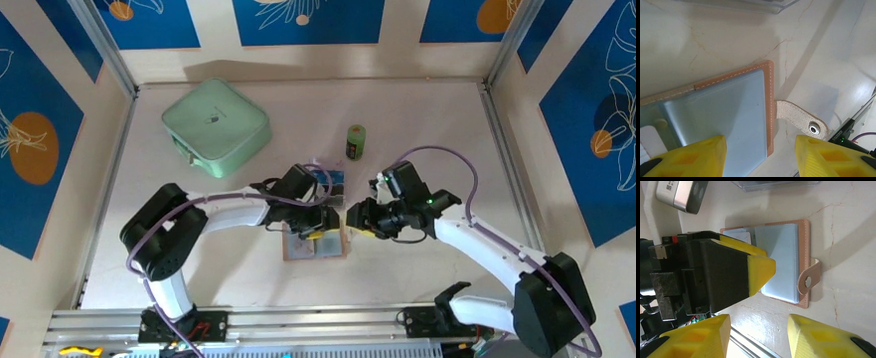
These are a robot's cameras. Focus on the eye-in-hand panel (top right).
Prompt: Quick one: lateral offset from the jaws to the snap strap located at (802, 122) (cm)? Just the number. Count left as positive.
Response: -4

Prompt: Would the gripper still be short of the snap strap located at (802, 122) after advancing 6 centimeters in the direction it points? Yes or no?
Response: No.

